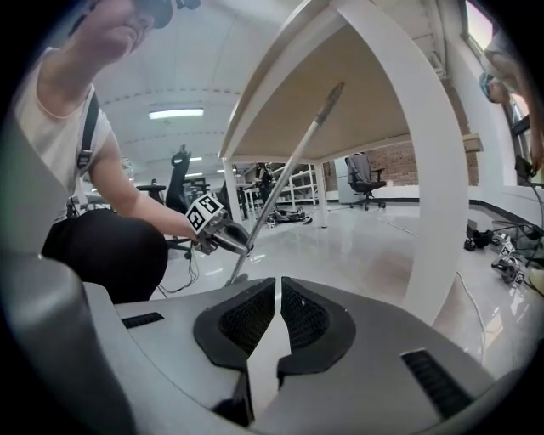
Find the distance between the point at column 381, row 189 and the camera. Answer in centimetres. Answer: Around 256.0 cm.
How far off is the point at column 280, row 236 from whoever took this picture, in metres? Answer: Around 1.247 m.
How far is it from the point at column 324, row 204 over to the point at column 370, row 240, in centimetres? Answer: Around 58.7 cm.
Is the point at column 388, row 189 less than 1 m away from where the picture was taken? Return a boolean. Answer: False
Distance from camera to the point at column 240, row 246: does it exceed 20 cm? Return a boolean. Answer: True
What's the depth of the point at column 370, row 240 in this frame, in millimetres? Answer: Around 823 mm.
